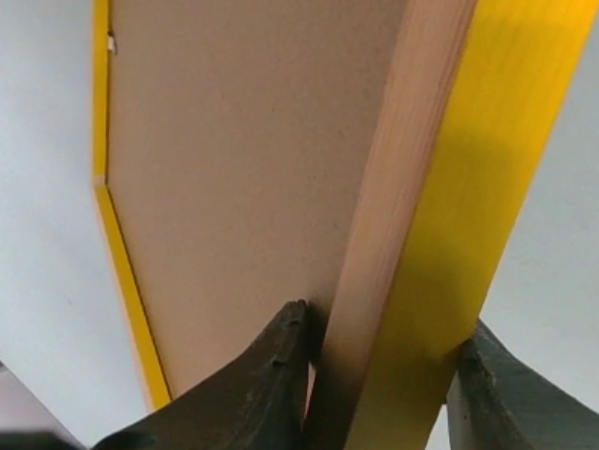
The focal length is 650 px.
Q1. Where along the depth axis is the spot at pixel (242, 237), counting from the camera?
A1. I'd estimate 18.3 centimeters.

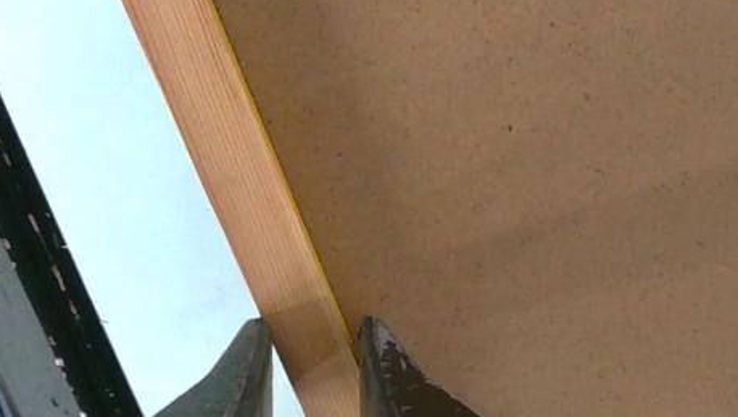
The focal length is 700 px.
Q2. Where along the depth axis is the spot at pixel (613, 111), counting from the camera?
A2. I'd estimate 22.4 centimeters.

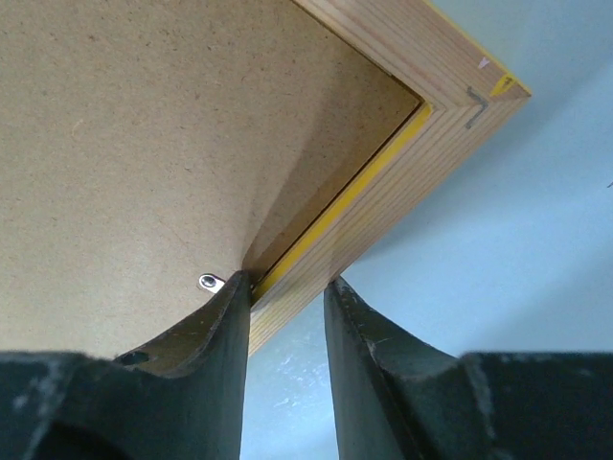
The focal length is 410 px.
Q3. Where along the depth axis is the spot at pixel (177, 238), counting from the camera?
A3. I'd estimate 15.0 centimeters.

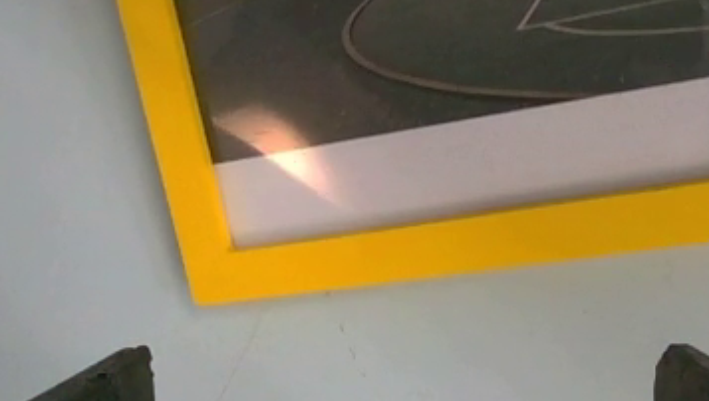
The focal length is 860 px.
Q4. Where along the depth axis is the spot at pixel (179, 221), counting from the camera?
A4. I'd estimate 36.2 centimeters.

